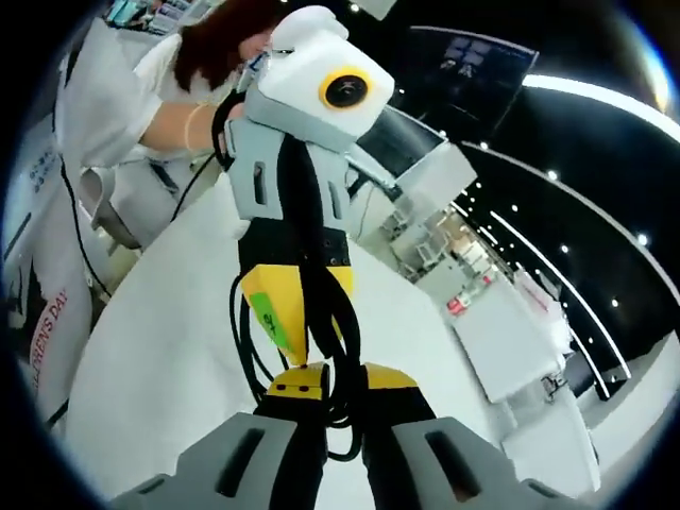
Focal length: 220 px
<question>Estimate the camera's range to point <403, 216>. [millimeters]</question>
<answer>4367 millimeters</answer>
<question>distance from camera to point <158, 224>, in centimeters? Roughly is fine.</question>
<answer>43 centimeters</answer>
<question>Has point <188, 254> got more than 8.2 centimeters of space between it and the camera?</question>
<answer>yes</answer>
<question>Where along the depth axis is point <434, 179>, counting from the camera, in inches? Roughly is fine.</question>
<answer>168 inches</answer>
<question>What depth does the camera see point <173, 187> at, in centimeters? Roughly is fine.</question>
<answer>50 centimeters</answer>
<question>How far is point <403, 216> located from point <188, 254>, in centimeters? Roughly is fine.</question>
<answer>441 centimeters</answer>
